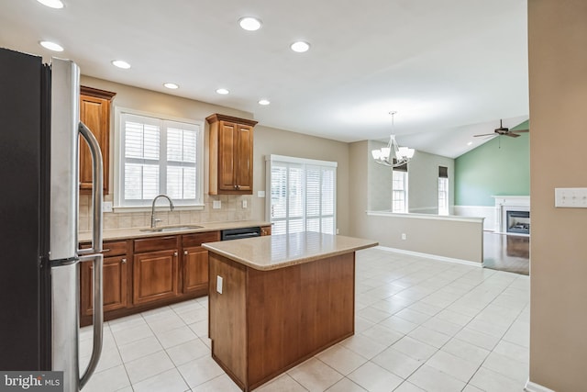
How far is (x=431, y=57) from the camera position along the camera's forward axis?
8.86ft

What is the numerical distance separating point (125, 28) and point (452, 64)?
307 centimetres

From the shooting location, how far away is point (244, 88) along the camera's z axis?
3557 mm

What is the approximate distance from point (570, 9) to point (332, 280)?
2.42m

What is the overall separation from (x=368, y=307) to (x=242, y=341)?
6.17 ft

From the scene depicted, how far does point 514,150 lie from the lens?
30.9 ft

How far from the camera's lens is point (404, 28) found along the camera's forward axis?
7.27 feet

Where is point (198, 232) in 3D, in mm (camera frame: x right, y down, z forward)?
(-1178, 455, 3430)

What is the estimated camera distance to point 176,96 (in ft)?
12.6

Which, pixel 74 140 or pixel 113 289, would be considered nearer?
pixel 74 140

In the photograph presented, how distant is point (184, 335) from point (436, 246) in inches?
195

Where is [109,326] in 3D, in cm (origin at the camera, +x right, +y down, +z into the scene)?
(-187, 132, 281)

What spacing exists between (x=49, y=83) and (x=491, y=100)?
484 cm

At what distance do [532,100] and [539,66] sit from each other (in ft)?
0.69

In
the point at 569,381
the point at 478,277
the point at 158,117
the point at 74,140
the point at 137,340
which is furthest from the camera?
the point at 478,277

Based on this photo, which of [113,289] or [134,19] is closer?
[134,19]

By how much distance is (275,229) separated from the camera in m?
5.38

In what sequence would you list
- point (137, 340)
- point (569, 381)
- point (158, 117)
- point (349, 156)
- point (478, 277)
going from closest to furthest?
point (569, 381), point (137, 340), point (158, 117), point (478, 277), point (349, 156)

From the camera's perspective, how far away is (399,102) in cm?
404

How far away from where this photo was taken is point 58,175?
2.77ft

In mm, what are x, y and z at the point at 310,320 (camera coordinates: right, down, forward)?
(138, 1014, 2248)

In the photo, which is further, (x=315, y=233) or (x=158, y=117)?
(x=158, y=117)

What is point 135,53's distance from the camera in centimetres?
265
